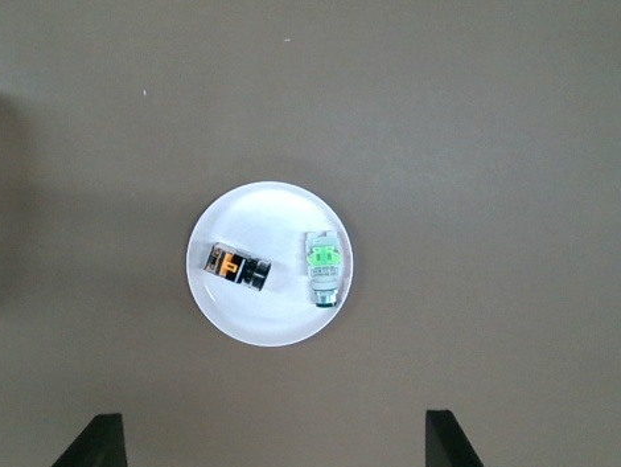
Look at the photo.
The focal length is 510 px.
Let me know whether the spot at pixel 238,320 is farther from the camera than 100 centimetres. (Y/N)
N

Tell me the distance from the viewpoint to the spot at pixel 535,352. Give it in cm. Roughly is fine.
About 59 centimetres.

what depth is the spot at pixel 410,48 at
Give it in cm. Roughly is fine.
Approximately 56 centimetres.

